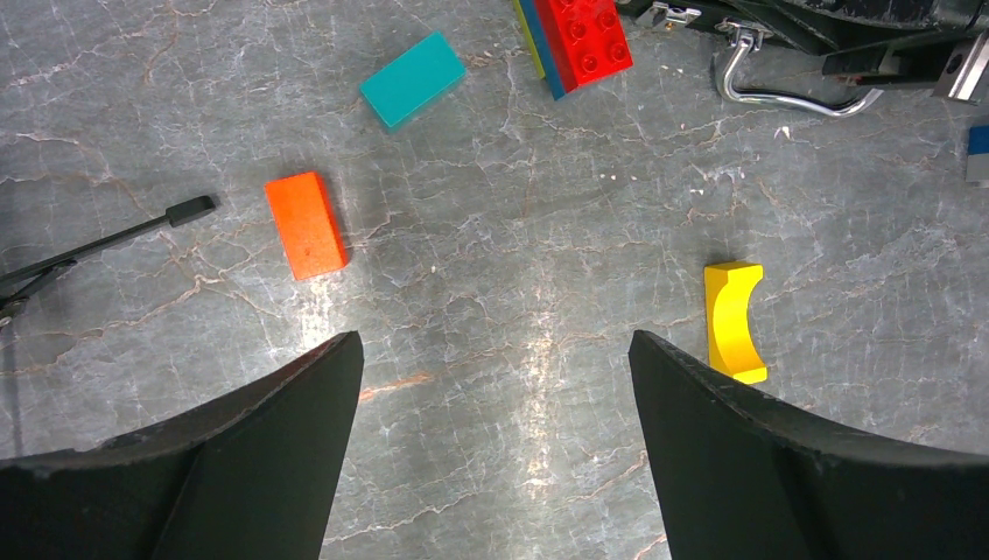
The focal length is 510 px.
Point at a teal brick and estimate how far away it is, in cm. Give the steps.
Position in the image: (427, 70)
Opposite edges: (374, 109), (452, 52)
Span in the image = √((452 − 374)² + (109 − 52)²) = 97 px
Physical span ≈ 4.9 cm
Distance = focal length × physical span / span in the image = 510 × 4.9 / 97 = 25.8 cm
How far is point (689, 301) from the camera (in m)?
0.330
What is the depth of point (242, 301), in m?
0.274
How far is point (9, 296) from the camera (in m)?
0.241
